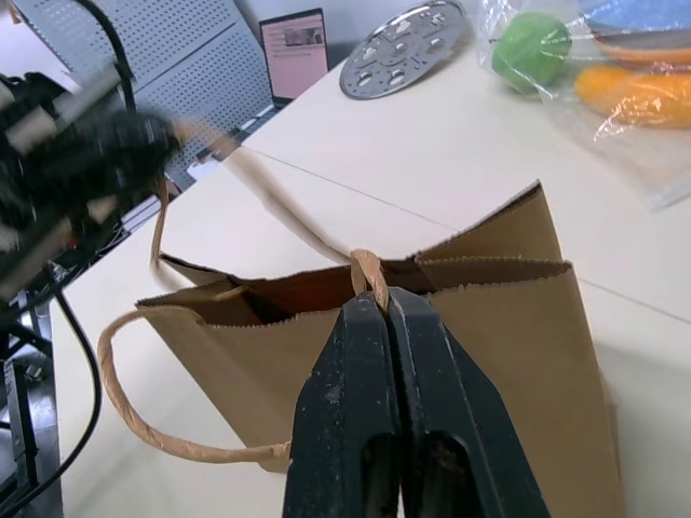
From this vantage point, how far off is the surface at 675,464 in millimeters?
192
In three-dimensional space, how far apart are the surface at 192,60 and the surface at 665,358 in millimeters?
1141
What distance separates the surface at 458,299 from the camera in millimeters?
101
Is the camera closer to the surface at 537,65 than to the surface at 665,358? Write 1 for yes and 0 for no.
0
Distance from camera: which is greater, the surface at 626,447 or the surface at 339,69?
surface at 339,69
